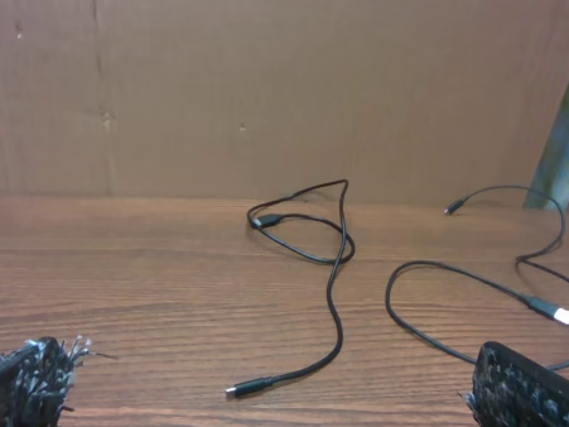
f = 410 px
Question: If you stretched a string from the spot at pixel (x=505, y=201) straight to the spot at pixel (x=97, y=152), how long would it be?
A. 64.0 centimeters
B. 44.5 centimeters
Answer: A

Question: Hey, which is nearer the camera, the spot at pixel (x=505, y=201) or the spot at pixel (x=317, y=230)?
A. the spot at pixel (x=505, y=201)
B. the spot at pixel (x=317, y=230)
Answer: B

Question: Would you say the spot at pixel (x=207, y=325) is behind the spot at pixel (x=97, y=152), depth-wise, from the camera's view?
A. Yes
B. No
Answer: B

Question: What's the depth of the spot at pixel (x=428, y=277) in this frame?
A. 22.4 centimeters
B. 47.4 centimeters
Answer: B

